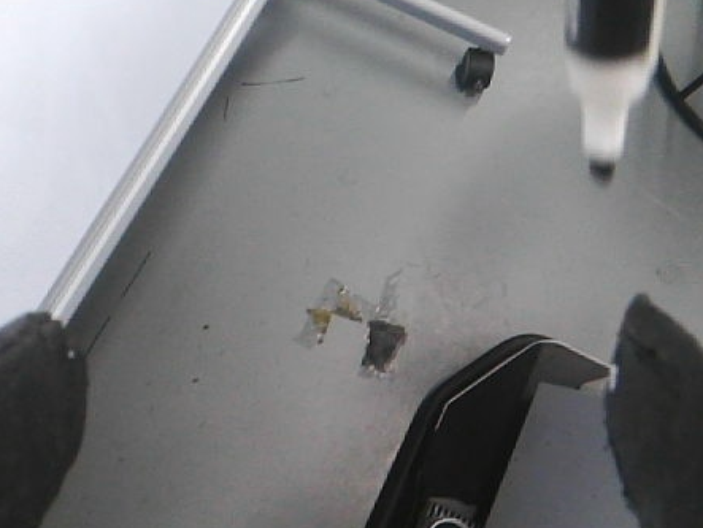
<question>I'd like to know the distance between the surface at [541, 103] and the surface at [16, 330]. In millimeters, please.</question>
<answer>1086 mm</answer>
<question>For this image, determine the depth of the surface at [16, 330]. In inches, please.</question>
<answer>3.7 in</answer>
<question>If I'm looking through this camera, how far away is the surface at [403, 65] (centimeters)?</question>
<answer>110.3 cm</answer>
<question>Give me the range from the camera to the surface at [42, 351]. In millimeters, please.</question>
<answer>94 mm</answer>
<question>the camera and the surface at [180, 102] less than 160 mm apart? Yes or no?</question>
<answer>No</answer>
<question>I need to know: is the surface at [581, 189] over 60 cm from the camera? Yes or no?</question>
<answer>Yes</answer>
